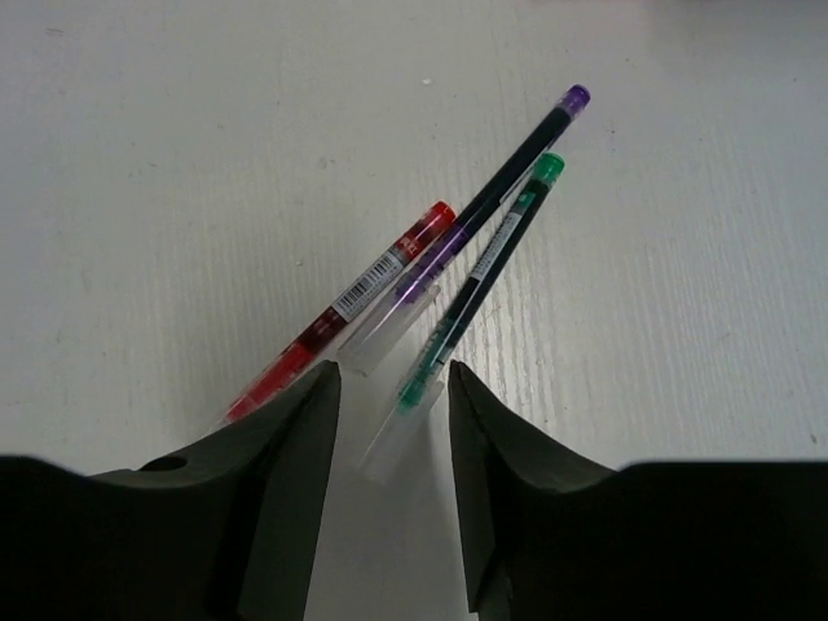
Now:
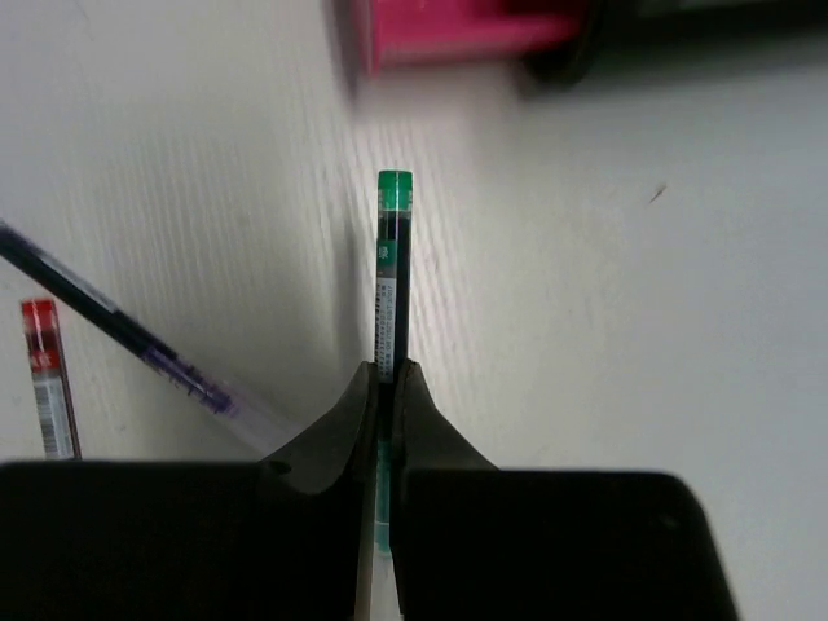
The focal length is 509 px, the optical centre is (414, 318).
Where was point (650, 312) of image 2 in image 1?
out of view
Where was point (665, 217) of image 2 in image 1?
out of view
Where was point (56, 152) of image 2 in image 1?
[275, 20]
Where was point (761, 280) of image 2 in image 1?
out of view
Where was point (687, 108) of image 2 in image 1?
out of view
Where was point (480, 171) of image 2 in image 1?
[653, 54]
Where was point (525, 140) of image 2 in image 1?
[698, 28]
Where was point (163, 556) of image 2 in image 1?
on the gripper
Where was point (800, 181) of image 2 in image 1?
out of view
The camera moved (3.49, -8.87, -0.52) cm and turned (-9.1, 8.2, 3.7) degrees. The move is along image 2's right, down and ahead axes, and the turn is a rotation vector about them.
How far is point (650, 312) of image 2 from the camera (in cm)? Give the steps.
Same point in image 1: out of view, so can't triangulate
Estimated depth: about 22.2 cm
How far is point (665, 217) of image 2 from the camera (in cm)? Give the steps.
Same point in image 1: out of view, so can't triangulate
Estimated depth: about 22.1 cm
